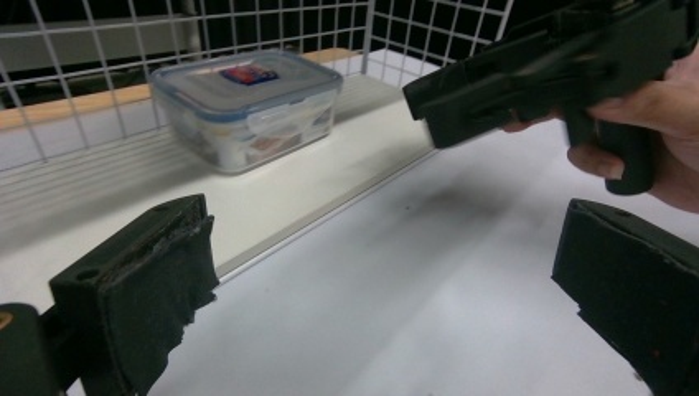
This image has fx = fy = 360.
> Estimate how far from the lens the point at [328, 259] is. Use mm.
Roughly 219 mm from the viewpoint.
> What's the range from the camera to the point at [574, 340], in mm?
The camera is 191 mm from the point at [574, 340].
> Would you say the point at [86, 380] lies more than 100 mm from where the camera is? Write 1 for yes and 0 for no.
0
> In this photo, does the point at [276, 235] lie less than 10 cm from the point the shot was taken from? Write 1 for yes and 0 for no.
0
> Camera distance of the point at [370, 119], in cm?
Roughly 34.7 cm from the viewpoint.
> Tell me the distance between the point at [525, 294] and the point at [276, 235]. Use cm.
Close to 15.4 cm.
